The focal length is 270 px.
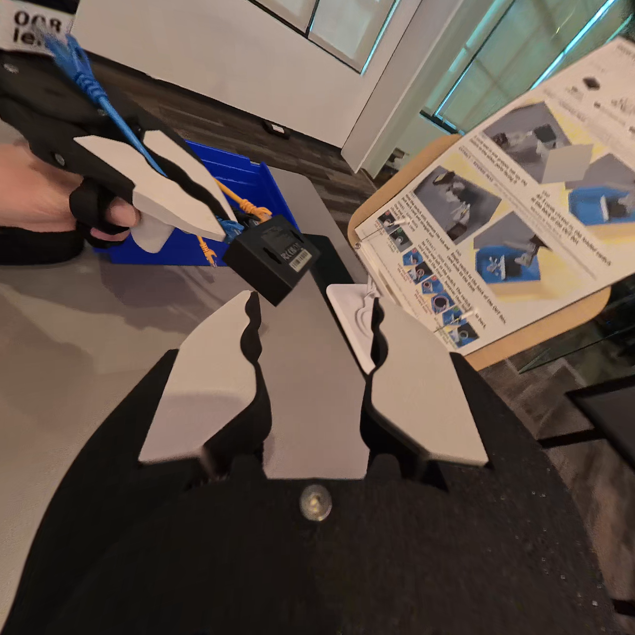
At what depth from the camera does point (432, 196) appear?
42.5cm

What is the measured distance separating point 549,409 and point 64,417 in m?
3.097

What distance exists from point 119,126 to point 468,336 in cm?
42.6

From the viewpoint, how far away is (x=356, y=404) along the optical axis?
45.8 centimetres

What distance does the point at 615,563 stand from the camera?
1.603m

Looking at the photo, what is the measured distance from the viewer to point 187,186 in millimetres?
191

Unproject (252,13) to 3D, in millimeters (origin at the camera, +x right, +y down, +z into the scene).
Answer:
(-503, -2364, 2073)

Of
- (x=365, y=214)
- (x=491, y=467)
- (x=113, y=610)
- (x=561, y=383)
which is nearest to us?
(x=113, y=610)

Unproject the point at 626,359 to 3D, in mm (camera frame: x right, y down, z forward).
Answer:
(4814, 651, 4145)

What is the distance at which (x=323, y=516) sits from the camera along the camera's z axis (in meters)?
0.049

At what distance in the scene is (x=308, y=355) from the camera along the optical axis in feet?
1.530

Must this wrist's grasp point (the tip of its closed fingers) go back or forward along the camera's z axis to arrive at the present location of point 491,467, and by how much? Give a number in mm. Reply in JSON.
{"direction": "back", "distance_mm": 84}

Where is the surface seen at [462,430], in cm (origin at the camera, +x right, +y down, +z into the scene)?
(3.6, 2.8, 6.6)

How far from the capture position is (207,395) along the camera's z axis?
7.3cm

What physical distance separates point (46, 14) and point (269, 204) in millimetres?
404

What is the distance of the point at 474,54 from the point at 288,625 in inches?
191.81

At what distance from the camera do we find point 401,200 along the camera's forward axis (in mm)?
456

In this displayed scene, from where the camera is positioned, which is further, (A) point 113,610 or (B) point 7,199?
(B) point 7,199

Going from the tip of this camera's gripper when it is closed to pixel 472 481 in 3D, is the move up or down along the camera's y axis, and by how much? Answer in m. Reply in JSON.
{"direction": "down", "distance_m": 0.045}

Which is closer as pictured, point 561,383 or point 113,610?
point 113,610

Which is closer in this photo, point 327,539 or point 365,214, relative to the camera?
point 327,539

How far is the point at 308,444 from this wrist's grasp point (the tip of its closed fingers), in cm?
30.5

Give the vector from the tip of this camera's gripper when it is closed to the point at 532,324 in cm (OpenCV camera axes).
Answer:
(27.5, 2.0, 19.8)

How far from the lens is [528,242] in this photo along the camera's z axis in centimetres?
35.0

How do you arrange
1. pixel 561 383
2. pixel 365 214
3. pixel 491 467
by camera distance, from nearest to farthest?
pixel 491 467 → pixel 365 214 → pixel 561 383

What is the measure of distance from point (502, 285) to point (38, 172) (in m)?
0.475

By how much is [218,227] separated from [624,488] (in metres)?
3.516
